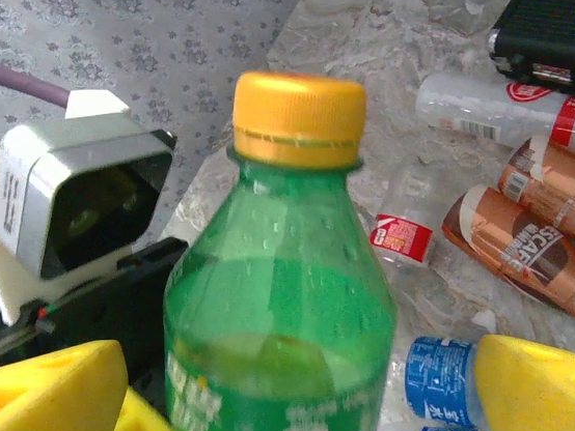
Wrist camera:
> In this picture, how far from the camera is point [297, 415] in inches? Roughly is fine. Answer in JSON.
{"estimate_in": 3}
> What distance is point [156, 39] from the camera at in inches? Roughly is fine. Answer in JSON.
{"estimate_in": 25}
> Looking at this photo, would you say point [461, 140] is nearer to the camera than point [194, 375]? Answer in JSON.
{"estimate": false}
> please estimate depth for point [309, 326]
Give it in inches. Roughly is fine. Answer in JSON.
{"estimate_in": 3}
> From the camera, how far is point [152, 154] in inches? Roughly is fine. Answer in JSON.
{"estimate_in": 5}
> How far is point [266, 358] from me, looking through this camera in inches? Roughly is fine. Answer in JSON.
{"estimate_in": 3}
